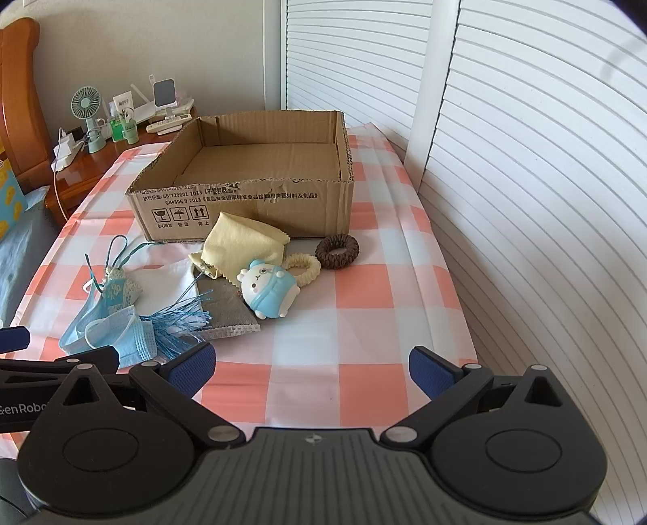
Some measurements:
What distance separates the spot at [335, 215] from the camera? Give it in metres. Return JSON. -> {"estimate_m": 0.316}
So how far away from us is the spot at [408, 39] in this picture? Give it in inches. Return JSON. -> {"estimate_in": 15.4}
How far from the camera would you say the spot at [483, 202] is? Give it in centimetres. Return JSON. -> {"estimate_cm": 36.5}
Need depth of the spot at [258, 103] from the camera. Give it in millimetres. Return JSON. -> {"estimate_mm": 1028}
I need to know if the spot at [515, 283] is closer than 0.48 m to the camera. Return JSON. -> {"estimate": true}
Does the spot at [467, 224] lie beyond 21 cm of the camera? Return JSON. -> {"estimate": true}
